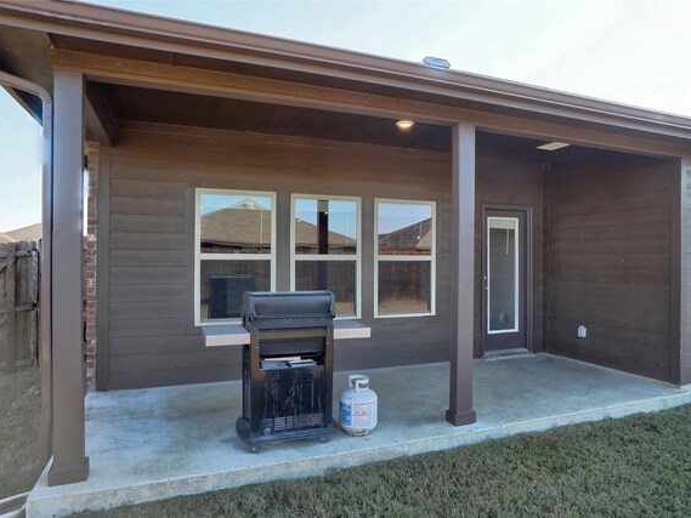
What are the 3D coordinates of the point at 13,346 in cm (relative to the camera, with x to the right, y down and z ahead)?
(-400, 106, 557)

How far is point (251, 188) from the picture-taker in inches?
185

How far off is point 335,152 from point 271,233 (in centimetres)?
114

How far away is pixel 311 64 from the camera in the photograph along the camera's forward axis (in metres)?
2.88

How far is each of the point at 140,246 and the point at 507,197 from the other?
14.3 ft

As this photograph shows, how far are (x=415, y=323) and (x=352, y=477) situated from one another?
274 cm

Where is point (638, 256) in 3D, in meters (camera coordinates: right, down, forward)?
(3.24, -0.03, 5.00)

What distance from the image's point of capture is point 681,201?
461 centimetres

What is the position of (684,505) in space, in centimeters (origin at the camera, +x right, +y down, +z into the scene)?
(193, 141, 258)

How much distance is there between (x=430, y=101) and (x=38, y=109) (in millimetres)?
3177

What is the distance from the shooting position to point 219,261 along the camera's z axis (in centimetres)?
465

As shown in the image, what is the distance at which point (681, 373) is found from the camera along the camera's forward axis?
4522 mm

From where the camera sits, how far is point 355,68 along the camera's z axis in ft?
9.71

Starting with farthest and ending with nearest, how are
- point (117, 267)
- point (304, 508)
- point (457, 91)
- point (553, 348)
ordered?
point (553, 348), point (117, 267), point (457, 91), point (304, 508)

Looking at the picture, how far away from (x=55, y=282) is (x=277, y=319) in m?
1.29

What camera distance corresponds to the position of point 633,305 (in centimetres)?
504

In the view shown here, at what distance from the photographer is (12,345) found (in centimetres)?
556

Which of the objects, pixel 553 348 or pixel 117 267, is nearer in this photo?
pixel 117 267

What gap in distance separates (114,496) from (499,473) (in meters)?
2.27

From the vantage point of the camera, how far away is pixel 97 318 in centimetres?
432

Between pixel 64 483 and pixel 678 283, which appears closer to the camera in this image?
pixel 64 483

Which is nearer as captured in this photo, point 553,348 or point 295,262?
point 295,262

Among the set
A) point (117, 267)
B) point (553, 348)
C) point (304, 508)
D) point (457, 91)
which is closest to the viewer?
point (304, 508)
